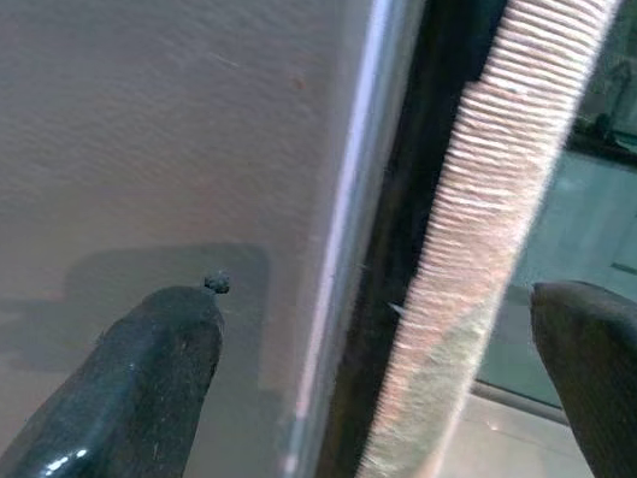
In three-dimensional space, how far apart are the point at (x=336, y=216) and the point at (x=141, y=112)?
Estimated: 1.8 inches.
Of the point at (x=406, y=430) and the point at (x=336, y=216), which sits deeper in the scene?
That's the point at (x=406, y=430).
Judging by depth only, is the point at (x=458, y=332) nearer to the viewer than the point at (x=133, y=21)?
No
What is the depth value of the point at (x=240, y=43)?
3.7 inches from the camera.
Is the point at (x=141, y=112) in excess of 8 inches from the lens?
No
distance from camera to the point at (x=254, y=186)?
Around 4.2 inches.
